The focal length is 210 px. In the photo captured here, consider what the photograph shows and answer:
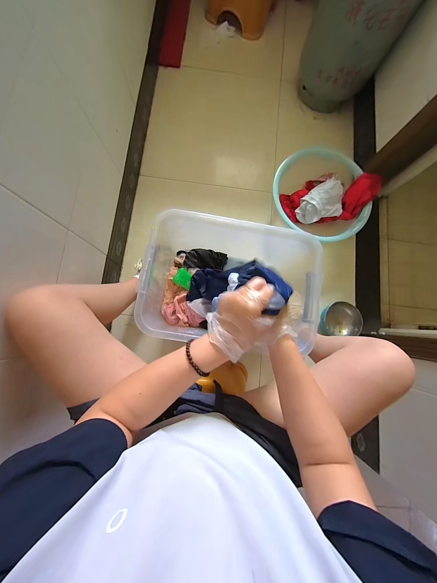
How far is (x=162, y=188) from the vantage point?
88.5 centimetres

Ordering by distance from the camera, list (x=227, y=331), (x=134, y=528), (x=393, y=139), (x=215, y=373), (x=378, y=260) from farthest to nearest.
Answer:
1. (x=378, y=260)
2. (x=393, y=139)
3. (x=215, y=373)
4. (x=227, y=331)
5. (x=134, y=528)

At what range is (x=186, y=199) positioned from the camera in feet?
2.899

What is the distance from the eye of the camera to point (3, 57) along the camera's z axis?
1.090ft

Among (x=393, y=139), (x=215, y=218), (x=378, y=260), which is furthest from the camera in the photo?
(x=378, y=260)

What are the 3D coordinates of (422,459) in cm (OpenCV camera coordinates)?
(54.2, 44.5, 55.9)

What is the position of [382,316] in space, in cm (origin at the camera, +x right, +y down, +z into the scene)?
(69.0, 10.6, 88.6)

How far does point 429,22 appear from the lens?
2.115 ft

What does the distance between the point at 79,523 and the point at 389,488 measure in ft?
2.908

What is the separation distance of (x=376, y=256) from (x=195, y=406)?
98.6cm

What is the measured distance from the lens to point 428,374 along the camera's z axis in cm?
56.1

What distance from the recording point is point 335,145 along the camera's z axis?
3.210 feet

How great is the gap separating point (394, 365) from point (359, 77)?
3.494 feet

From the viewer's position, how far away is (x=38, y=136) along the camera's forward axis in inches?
16.09

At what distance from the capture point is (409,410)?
603 mm

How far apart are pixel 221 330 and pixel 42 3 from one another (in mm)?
685

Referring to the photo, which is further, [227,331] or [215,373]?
[215,373]

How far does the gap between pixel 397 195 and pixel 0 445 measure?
1538 millimetres

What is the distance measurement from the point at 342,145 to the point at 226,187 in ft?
1.944

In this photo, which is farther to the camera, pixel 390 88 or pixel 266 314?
pixel 390 88

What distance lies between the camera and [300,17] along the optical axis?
92.3 cm

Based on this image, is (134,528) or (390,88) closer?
(134,528)

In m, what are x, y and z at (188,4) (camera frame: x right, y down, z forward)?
(-0.138, -1.308, 0.961)
